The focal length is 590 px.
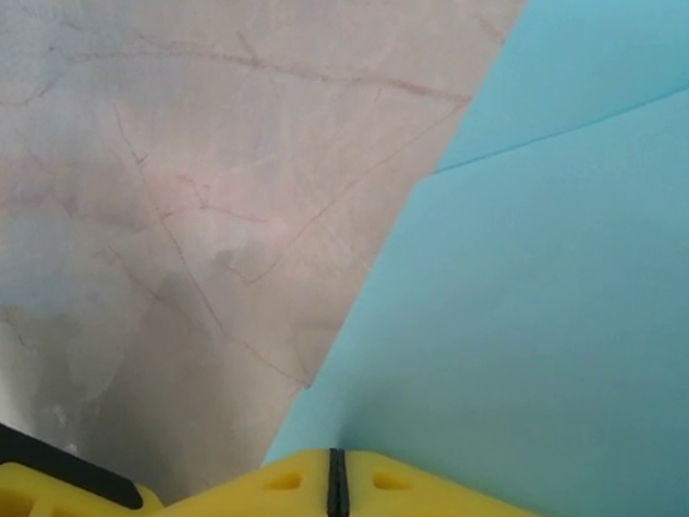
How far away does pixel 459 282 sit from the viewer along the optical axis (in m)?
0.082

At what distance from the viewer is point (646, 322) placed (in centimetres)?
6.8

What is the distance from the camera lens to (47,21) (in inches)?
5.90

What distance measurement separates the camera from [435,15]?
0.273ft

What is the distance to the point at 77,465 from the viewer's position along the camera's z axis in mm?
112

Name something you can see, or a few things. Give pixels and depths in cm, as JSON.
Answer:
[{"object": "paper", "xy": [638, 316], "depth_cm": 6.8}]

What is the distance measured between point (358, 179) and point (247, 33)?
37 mm

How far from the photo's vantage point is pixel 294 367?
0.103 m

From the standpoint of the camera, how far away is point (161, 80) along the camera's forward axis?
0.399 ft

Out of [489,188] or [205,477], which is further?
[205,477]

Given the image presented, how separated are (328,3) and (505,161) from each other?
0.041 metres

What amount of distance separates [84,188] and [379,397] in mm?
95

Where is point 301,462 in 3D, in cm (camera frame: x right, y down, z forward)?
(-0.6, 2.9, 8.4)

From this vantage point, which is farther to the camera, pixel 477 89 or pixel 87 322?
pixel 87 322

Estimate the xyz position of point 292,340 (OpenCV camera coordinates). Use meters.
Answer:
(-0.009, 0.014, 0.102)

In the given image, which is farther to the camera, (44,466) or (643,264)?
(44,466)

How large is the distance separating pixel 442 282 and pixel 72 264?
0.105m

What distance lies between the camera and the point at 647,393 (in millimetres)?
68
